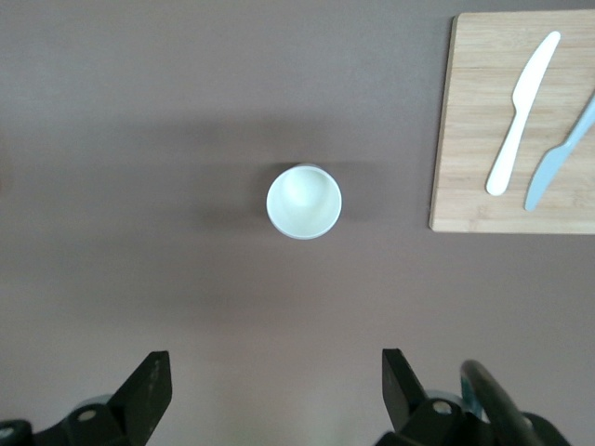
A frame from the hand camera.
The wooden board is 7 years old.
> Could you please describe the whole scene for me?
The photo looks down on a plain grey-brown surface with a small round white cup or bowl near the middle. At the upper right, a light wooden board holds two knives, one white and one pale blue. Black gripper parts show along the bottom edge.
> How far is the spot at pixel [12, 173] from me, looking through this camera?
It's about 455 millimeters away.
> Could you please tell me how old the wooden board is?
The wooden board is 7 years old.
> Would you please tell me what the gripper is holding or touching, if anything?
The gripper doesn't appear to be holding or touching anything.
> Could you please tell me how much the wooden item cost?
Sorry, the photo can't show that.
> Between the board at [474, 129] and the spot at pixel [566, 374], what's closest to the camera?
The board at [474, 129] sits closer.
